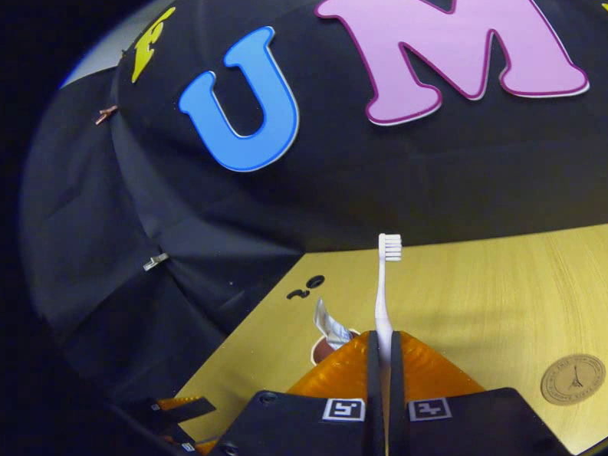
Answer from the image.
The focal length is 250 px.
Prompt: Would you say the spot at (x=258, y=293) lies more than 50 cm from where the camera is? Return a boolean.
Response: True

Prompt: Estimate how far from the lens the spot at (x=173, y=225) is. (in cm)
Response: 75.2 cm.

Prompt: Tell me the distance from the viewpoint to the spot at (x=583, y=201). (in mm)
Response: 219 mm.

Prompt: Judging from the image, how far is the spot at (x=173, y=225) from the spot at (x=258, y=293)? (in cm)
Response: 39.5 cm.

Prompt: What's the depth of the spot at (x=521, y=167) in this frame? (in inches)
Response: 10.6 in.

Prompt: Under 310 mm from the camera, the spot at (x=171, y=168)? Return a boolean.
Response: False

